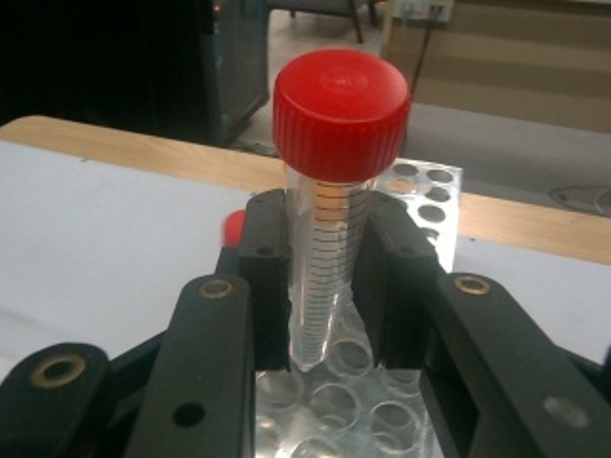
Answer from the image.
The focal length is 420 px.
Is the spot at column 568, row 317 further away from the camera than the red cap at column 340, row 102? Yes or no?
Yes.
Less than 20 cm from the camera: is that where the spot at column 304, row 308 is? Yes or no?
Yes.
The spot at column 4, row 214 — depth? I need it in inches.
14.3 in.
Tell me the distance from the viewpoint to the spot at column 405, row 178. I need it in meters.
0.291 m.
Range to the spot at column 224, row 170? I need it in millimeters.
467 mm.
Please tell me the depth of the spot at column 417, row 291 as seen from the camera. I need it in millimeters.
78 mm.
